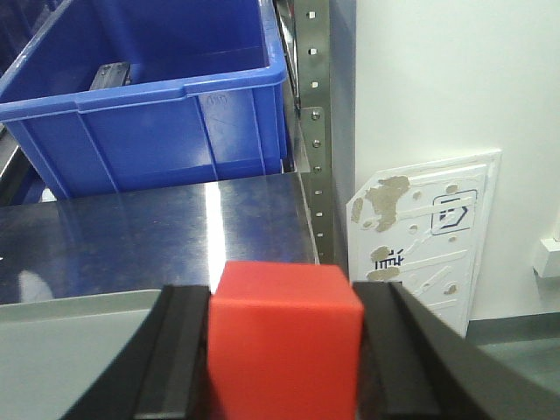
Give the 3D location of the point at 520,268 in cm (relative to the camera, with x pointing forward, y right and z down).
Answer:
(107.1, 59.3, 17.8)

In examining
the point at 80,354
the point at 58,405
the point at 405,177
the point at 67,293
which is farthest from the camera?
the point at 405,177

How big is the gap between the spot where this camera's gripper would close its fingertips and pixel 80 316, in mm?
331

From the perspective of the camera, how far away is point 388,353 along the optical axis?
0.096 m

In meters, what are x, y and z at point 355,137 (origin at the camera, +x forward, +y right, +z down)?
(0.782, 0.140, -0.104)

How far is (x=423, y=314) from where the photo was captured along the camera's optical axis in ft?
0.315

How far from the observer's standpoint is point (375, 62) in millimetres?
704

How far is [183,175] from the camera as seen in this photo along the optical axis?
57.2 centimetres

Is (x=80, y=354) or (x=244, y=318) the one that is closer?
(x=244, y=318)

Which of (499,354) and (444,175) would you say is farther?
(499,354)

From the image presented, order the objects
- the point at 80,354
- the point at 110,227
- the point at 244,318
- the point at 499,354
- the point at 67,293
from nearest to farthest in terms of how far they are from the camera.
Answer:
the point at 244,318 < the point at 80,354 < the point at 67,293 < the point at 110,227 < the point at 499,354

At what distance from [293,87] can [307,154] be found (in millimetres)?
115

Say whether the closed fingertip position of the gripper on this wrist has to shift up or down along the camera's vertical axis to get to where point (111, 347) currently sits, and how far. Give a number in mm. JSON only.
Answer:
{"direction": "down", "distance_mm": 96}

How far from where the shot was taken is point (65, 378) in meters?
0.342

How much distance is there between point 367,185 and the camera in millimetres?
849

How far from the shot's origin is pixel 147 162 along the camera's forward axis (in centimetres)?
55.5

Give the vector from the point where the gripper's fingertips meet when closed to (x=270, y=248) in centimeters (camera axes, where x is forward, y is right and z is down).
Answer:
(32.5, -0.7, 2.4)

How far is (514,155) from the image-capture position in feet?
2.839

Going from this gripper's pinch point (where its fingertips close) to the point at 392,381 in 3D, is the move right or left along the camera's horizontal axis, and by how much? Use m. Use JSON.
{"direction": "right", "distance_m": 0.024}

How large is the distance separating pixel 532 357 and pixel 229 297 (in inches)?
55.75

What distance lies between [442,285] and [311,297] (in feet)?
3.429

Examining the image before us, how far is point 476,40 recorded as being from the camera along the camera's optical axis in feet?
2.313

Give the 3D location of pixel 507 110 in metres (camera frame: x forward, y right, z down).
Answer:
(0.799, 0.419, -0.155)

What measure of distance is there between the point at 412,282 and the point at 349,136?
16.59 inches

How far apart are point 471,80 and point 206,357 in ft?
2.547

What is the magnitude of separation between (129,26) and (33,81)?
323 millimetres

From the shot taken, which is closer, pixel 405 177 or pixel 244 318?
pixel 244 318
